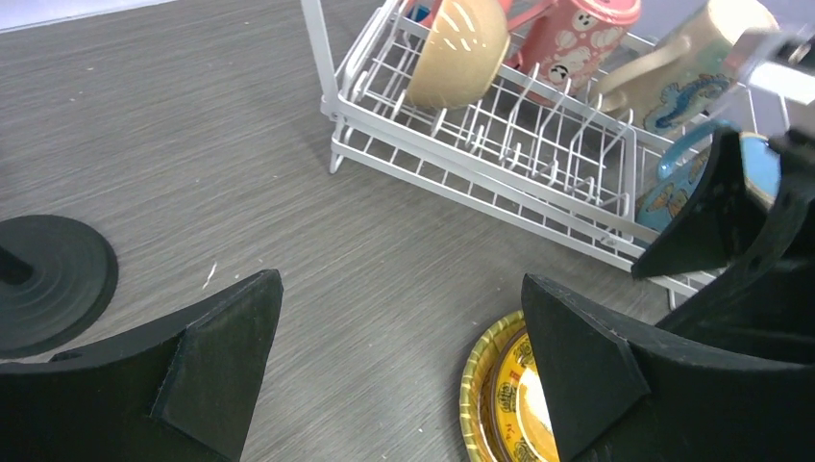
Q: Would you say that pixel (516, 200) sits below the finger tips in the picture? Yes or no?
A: No
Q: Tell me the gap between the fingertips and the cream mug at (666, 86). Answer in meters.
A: Roughly 0.404 m
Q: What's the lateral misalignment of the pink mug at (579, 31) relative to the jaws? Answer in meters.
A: 0.167 m to the right
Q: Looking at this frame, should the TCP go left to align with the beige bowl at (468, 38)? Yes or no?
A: No
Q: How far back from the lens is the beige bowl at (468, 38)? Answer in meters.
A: Roughly 0.312 m
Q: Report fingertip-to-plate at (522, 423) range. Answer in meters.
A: Roughly 0.236 m
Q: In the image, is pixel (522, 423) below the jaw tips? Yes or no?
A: Yes
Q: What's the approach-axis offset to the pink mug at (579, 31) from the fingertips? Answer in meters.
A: Roughly 0.314 m
